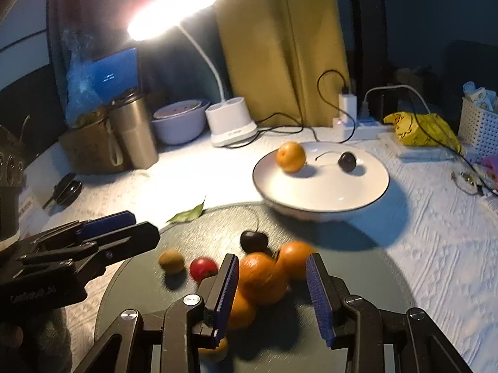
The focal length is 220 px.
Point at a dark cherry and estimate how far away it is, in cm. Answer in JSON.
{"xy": [252, 241], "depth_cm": 20.2}
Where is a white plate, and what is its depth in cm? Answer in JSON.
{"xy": [321, 192], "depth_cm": 27.4}
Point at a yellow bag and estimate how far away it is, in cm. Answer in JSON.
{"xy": [409, 133], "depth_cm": 30.9}
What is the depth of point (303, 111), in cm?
46.4
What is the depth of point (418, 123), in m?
0.28
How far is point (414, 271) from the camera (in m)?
0.17
